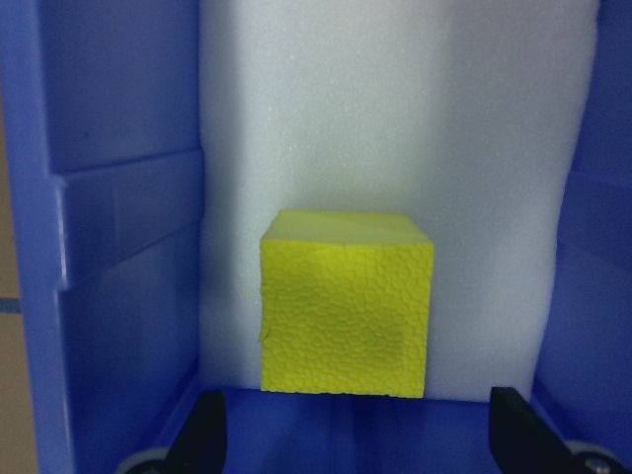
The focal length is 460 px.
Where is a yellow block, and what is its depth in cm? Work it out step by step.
Position in the image: (346, 315)
Edge pixels: (262, 299), (429, 306)
Span in the image = sqrt((429 - 262)^2 + (306 - 299)^2) = 167 px
Actual span ≈ 5.7 cm
Distance from the camera = focal length * actual span / span in the image = 460 * 5.7 / 167 = 15.7 cm
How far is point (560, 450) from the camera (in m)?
0.108
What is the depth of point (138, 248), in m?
0.157
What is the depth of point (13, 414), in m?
0.286
